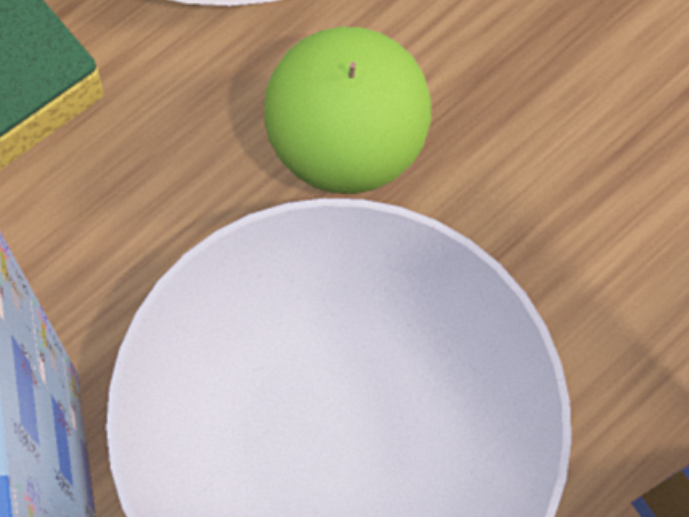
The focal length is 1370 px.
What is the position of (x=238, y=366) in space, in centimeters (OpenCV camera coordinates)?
(-4.4, 4.5, 56.1)

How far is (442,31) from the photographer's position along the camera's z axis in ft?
2.042

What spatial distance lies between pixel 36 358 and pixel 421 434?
0.601ft

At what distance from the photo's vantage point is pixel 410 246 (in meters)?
0.553

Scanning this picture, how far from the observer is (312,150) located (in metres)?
0.546

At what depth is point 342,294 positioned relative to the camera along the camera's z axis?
56.7 cm

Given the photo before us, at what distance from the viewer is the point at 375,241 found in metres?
0.555

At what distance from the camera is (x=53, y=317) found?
0.570 metres

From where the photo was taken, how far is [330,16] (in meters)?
0.622

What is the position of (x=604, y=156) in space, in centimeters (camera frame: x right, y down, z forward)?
(11.5, -4.5, 60.6)

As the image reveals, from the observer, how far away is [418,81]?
55.5 centimetres

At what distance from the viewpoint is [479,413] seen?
553 mm

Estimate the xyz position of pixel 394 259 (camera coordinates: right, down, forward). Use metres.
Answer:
(0.020, 0.000, 0.558)

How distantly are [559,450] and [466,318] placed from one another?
6.8cm
